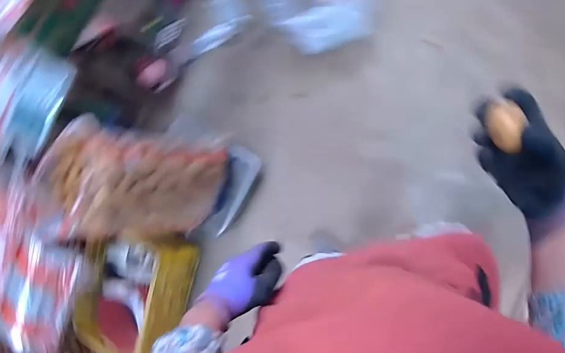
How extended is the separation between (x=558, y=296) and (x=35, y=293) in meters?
1.324

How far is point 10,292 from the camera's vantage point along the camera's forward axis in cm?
97.1

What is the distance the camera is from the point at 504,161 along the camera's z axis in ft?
1.063

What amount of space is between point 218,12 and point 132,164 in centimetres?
88.9

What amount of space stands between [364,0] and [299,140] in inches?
21.35

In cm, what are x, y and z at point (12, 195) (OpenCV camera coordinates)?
(-89.1, 7.6, 99.7)

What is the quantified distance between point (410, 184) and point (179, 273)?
0.879 meters

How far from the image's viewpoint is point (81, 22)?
1018 millimetres

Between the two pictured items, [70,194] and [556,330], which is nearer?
[556,330]

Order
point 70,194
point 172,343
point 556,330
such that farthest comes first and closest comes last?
point 70,194
point 172,343
point 556,330

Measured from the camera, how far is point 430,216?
119.7 centimetres

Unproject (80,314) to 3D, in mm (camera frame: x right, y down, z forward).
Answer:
(-789, 540, 1228)

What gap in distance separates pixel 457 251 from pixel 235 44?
1.223 m

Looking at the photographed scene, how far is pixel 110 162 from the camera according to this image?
0.776 metres

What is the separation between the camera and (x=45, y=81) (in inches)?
37.13

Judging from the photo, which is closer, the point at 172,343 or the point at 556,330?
the point at 556,330

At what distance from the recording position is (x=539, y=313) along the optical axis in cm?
29.5

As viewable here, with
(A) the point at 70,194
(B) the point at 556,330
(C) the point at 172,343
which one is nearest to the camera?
(B) the point at 556,330

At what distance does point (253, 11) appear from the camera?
133.2 cm

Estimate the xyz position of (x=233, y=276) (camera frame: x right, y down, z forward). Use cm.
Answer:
(-6.4, 12.8, 46.4)

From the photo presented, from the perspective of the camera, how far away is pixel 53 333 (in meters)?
1.046

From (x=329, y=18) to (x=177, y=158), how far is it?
0.691m
